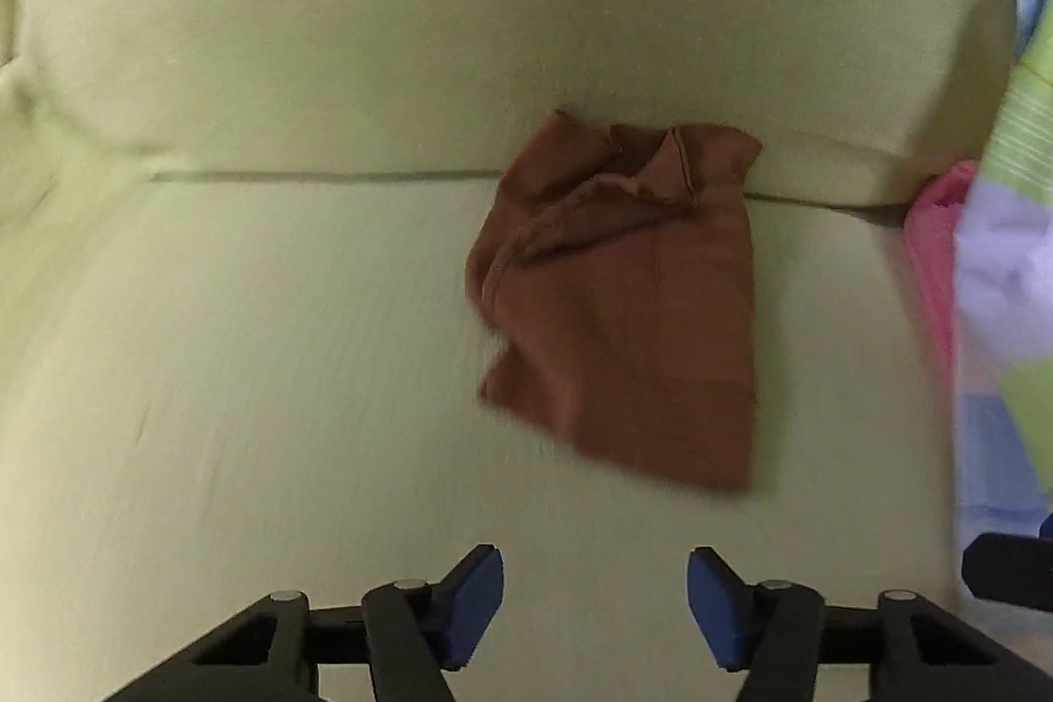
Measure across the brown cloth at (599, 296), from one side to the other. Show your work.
True size ≈ 14.5 cm
Edge pixels: (467, 286), (752, 309)
Apparent size = √((752 - 467)² + (309 - 286)²) = 286 px
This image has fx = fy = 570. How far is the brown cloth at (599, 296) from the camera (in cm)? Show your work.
Distance = focal length × true size / apparent size = 570 × 14.5 / 286 = 28.9 cm
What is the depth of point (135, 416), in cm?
24.5
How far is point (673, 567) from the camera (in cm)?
23.2
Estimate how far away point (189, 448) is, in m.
0.240
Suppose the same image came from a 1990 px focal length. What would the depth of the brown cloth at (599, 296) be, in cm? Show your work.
Distance = focal length × true size / apparent size = 1990 × 14.5 / 286 = 100.9 cm
